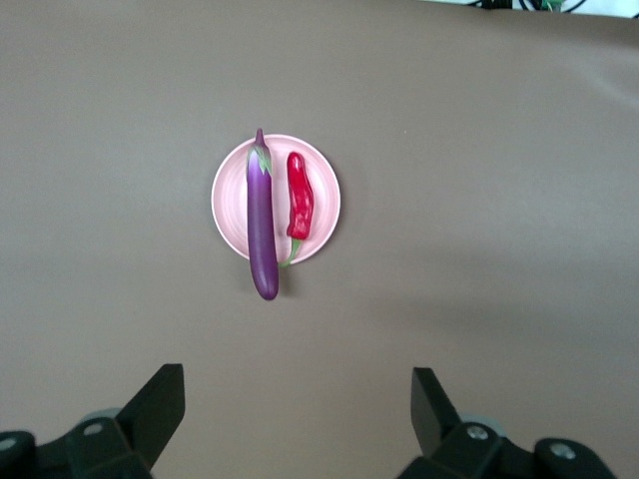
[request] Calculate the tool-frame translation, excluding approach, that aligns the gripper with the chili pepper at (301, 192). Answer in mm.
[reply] 23 to the left and 102 up
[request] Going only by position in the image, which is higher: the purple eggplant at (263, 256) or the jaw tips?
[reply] The purple eggplant at (263, 256).
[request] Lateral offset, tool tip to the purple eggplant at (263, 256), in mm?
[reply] 77 to the left
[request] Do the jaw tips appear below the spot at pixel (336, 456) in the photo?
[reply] No.
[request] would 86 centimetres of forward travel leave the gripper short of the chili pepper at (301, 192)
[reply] No.
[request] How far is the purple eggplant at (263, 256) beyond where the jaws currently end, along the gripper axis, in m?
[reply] 0.399
